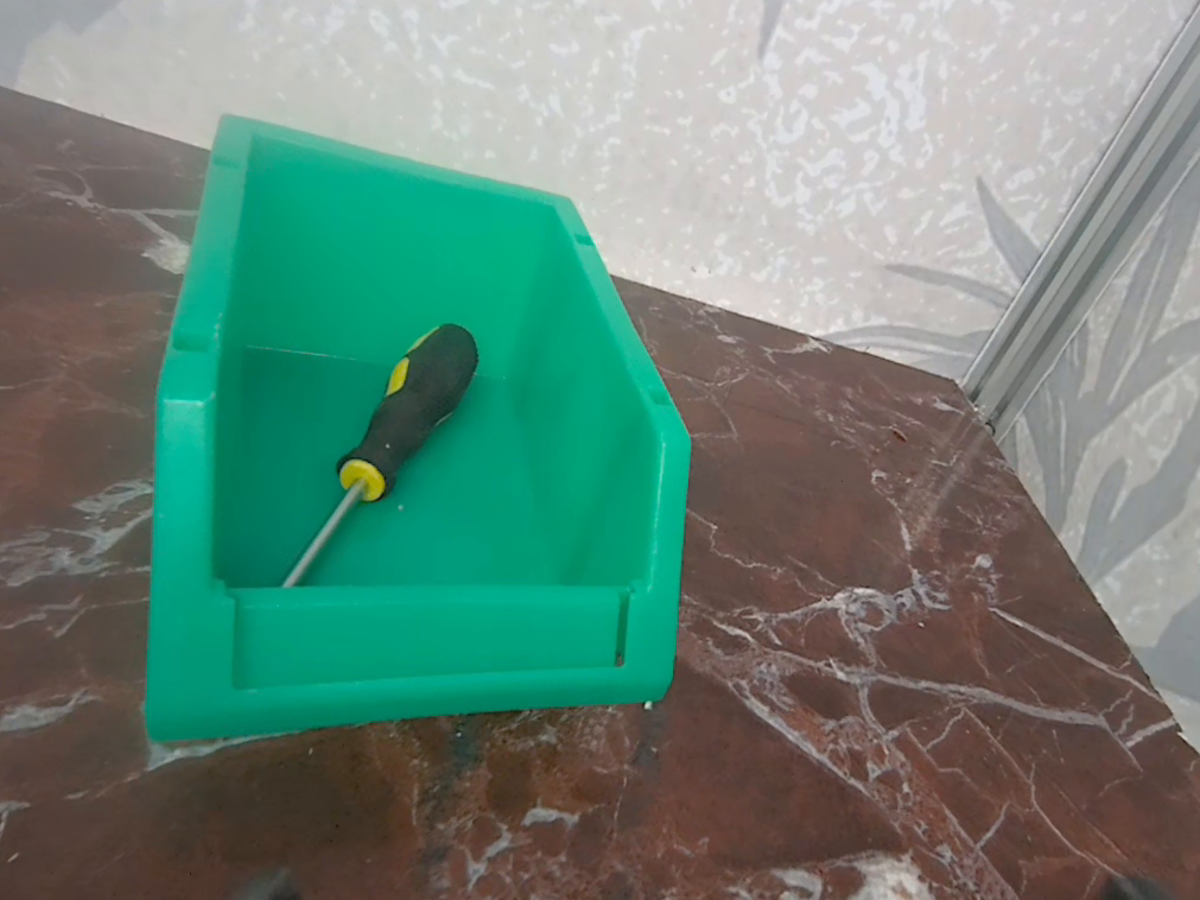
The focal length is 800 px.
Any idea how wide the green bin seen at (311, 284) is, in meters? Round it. 0.12 m
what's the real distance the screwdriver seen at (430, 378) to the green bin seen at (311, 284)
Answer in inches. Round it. 2 in
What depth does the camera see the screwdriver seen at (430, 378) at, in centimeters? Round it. 29 cm
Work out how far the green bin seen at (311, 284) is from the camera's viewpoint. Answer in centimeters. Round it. 29 cm
